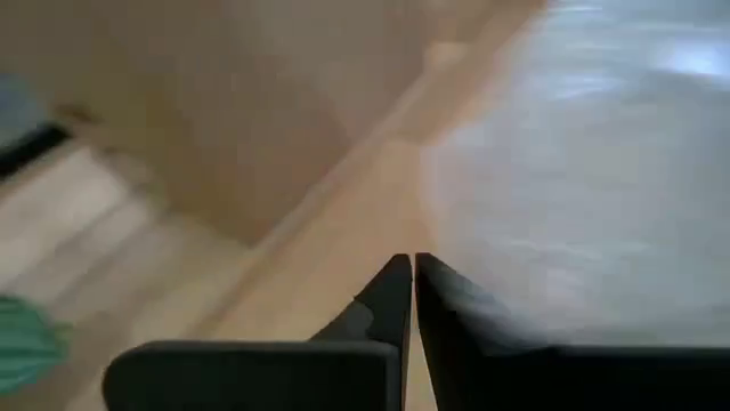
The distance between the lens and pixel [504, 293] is 22.9 cm.
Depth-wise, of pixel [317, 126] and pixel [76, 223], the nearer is pixel [317, 126].
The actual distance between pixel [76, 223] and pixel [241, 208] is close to 18.7 cm.
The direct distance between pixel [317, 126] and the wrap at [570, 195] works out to 19.3 cm.
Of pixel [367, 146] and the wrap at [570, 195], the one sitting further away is pixel [367, 146].
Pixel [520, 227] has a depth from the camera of 25.6 cm.
